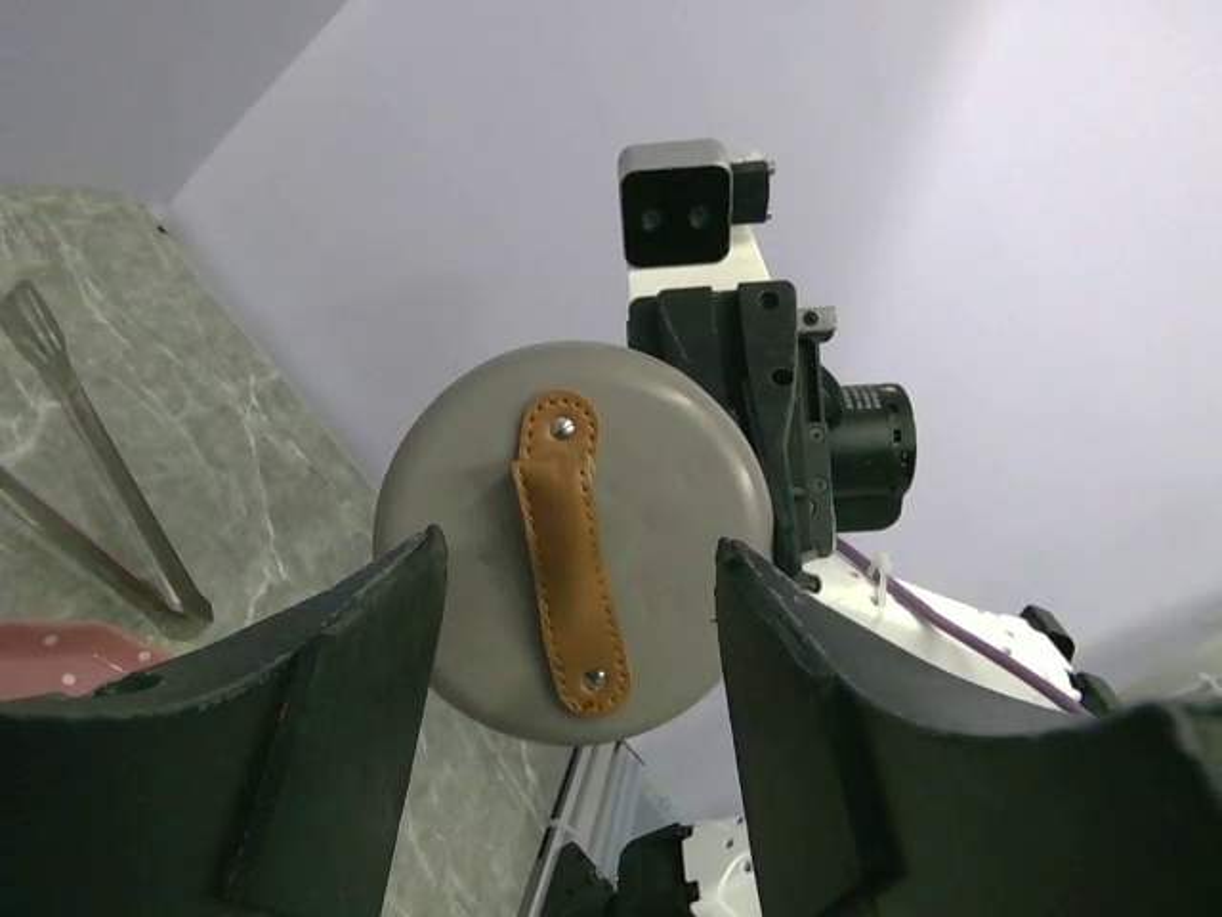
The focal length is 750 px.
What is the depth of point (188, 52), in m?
0.614
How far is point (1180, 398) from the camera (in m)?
0.682
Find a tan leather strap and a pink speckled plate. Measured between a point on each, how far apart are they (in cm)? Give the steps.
Tan leather strap: at (558, 447), depth ≈ 17.8 cm
Pink speckled plate: at (48, 658), depth ≈ 40.2 cm
Offset in the image plane ≈ 31.2 cm
Depth offset = 40.2 - 17.8 = 22.4 cm
Distance = sqrt(offset in the image plane^2 + depth offset^2) = sqrt(31.2^2 + 22.4^2) = 38.4 cm
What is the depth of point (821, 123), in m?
0.661
